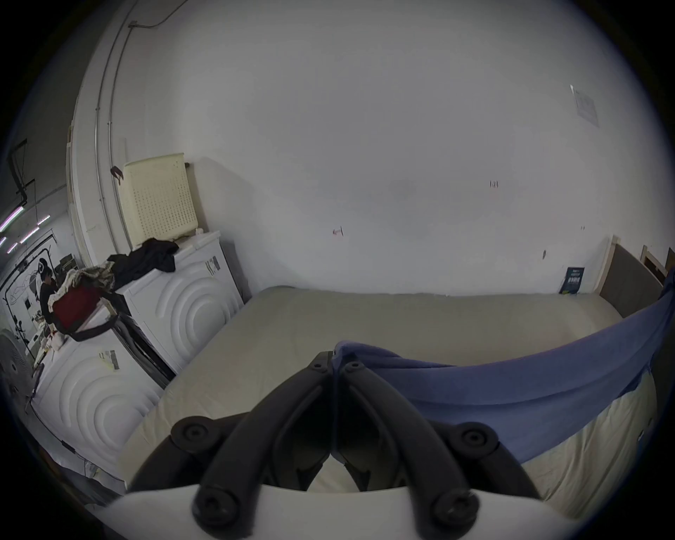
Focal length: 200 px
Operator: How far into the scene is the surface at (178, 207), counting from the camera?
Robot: 78.7cm.
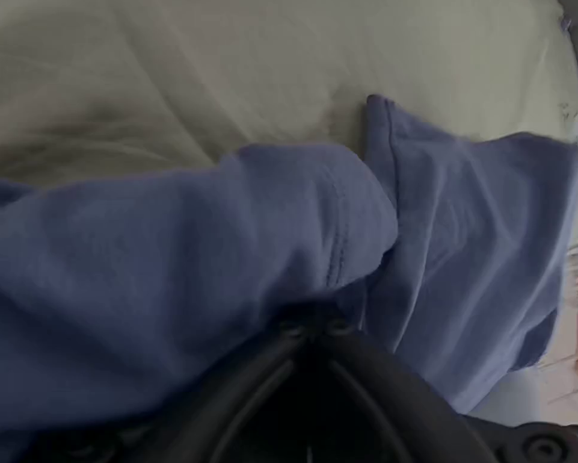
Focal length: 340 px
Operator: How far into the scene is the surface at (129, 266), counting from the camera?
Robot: 7.2cm.
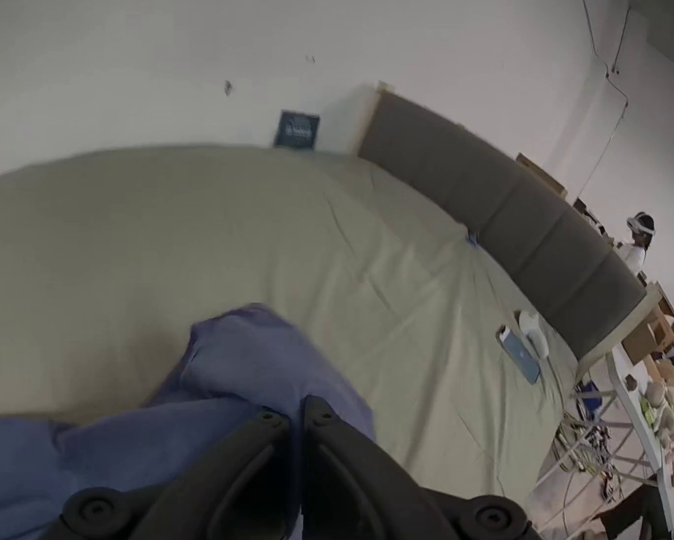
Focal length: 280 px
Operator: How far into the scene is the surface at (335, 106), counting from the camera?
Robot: 103.4cm.
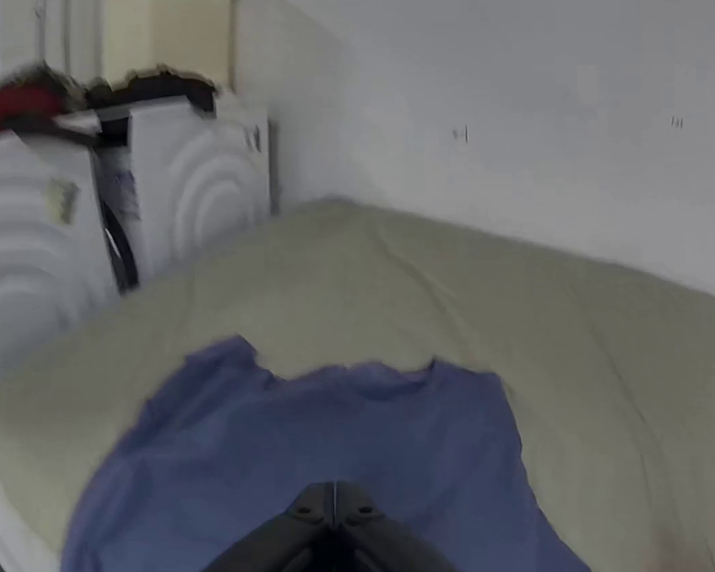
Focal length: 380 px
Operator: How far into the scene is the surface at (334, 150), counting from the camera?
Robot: 123.5cm.
